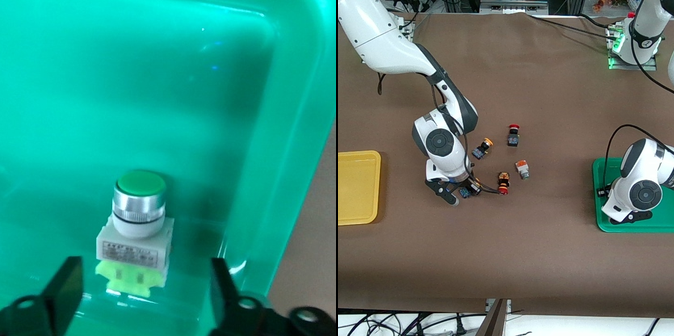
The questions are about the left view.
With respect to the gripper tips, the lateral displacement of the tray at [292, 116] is 0.063 m right.
